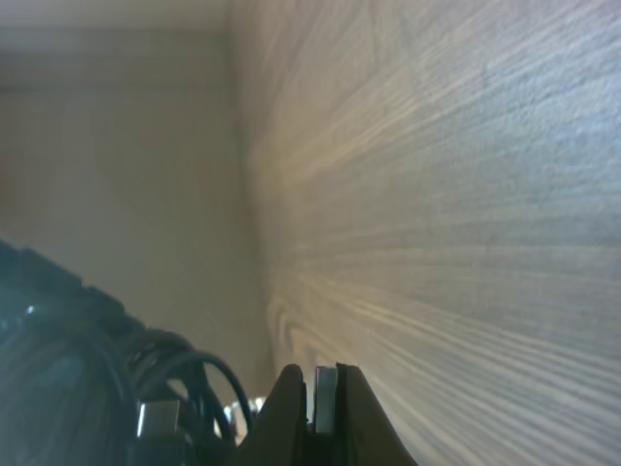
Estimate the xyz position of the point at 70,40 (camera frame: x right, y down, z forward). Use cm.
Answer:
(-45.0, -36.1, 79.7)

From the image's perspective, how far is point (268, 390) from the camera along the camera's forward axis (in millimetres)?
899

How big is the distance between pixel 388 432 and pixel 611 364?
0.153 meters

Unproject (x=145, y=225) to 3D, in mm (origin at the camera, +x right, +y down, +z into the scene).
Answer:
(-320, -14, 827)

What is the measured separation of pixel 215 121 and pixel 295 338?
0.480 m

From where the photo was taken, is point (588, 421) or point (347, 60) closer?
point (588, 421)

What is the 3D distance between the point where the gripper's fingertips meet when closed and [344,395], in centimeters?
1.4

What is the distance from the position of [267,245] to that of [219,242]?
0.483 ft

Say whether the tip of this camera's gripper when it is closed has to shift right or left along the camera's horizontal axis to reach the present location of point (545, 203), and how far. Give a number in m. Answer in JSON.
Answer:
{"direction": "right", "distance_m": 0.103}

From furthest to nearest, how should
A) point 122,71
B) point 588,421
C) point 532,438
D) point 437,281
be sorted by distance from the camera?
1. point 122,71
2. point 437,281
3. point 532,438
4. point 588,421

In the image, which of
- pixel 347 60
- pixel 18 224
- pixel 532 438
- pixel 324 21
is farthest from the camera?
pixel 18 224

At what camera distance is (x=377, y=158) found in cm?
32.8

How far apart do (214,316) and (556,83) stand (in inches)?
31.06

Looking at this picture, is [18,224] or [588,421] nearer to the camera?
[588,421]

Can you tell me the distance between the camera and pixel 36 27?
0.770m

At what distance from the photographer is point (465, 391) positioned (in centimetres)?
26.4

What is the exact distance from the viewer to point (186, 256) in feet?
2.785

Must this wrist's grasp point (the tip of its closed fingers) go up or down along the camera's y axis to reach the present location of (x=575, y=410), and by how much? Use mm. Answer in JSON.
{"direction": "down", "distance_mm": 47}

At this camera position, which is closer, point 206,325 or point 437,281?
point 437,281

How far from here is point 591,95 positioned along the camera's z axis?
0.157m

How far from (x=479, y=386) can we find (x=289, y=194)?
38.9 centimetres

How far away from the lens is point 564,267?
0.590 ft

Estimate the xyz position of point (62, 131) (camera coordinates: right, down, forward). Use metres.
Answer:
(-0.460, -0.189, 0.791)

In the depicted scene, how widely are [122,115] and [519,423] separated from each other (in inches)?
32.89

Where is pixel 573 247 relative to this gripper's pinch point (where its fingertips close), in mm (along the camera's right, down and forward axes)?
(109, -28, 80)

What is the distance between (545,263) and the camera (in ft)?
0.621

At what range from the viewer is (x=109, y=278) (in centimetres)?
80.6
